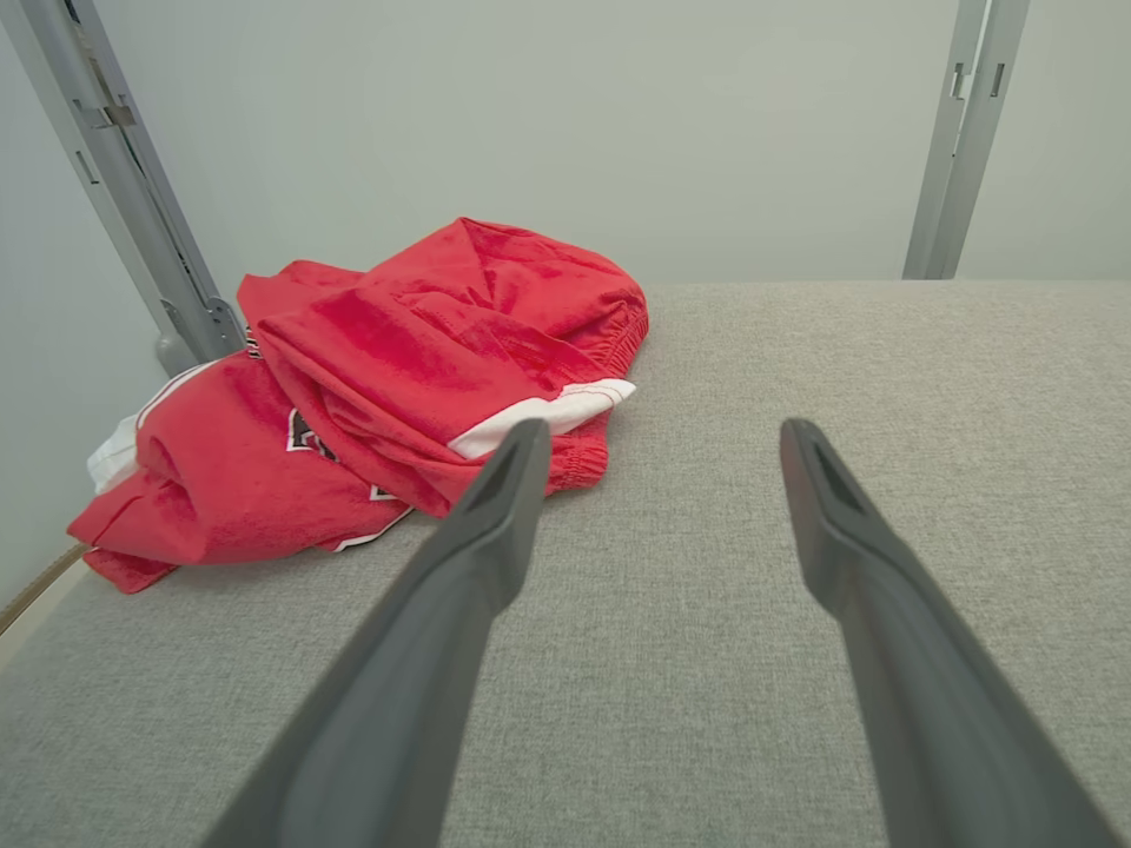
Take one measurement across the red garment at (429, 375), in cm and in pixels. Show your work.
Real size ≈ 26.2 cm
Endpoints: (136, 449), (647, 322)
Apparent size = sqrt((647 - 136)^2 + (449 - 322)^2) = 527 px
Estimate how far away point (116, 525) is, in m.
0.237
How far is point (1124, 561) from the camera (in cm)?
22.8
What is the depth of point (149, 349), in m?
0.675
